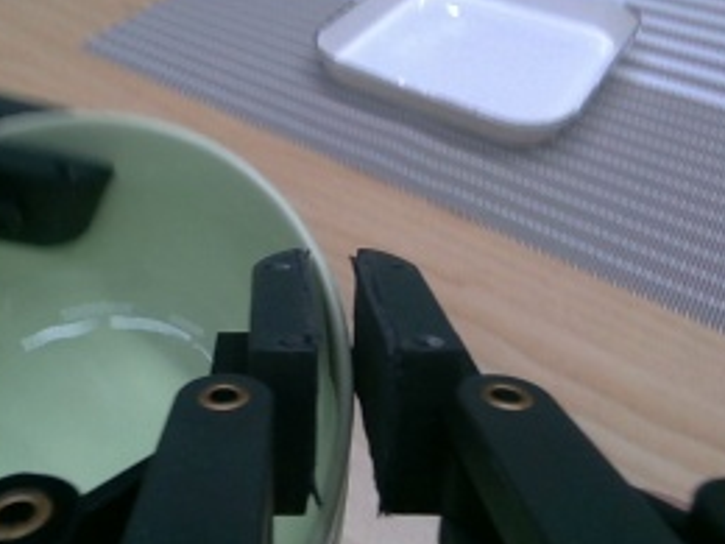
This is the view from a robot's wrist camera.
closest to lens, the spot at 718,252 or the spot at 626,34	spot at 718,252
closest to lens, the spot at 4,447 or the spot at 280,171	spot at 4,447
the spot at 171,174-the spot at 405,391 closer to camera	spot at 405,391
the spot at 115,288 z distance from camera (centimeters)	15.0
